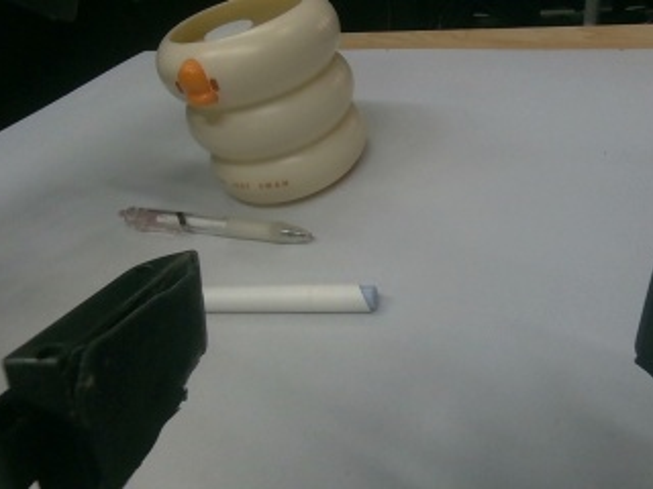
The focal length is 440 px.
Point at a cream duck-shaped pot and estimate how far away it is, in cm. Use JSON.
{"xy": [262, 82], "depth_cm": 21.6}
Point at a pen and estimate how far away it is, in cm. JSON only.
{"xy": [145, 219], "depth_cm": 29.2}
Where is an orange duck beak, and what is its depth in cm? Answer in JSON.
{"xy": [198, 86], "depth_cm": 21.4}
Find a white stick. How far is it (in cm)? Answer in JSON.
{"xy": [347, 298], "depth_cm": 19.6}
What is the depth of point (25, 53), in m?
0.56
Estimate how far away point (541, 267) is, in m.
0.20
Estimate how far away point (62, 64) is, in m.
0.60
